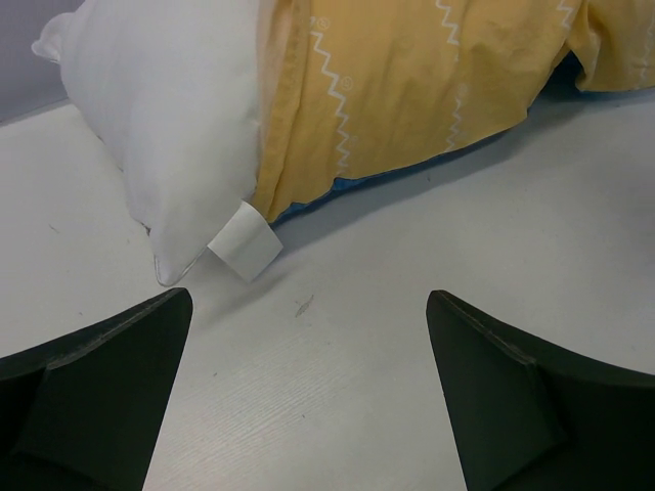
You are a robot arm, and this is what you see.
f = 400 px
**Question:** what is distance of the white tag near <247, 247> to the camera
**Answer:** 13.4in

**Question:** In this picture, how far from the camera is the spot at pixel <116, 136>?
**Answer:** 13.5in

**Question:** Is the spot at pixel <287, 41> nearer the camera than the spot at pixel <72, 170>, or is it the reverse?
**Answer:** The spot at pixel <287, 41>

**Question:** Checking: how far is the spot at pixel <116, 136> from the white tag near <247, 247>?
**Answer:** 5.9in

**Question:** What's the distance between the spot at pixel <363, 430> and the spot at pixel <512, 304>?
**Answer:** 7.9in

**Question:** Not the pixel distance, the real one: how far is the spot at pixel <72, 170> from the spot at pixel <456, 210>?
**Answer:** 18.6in

**Question:** Identify whichever of the spot at pixel <405, 395> and the spot at pixel <456, 210> lies farther from the camera.
**Answer:** The spot at pixel <456, 210>

**Question:** How far off is the spot at pixel <363, 430> from whoever took this picture?
**Answer:** 14.3in

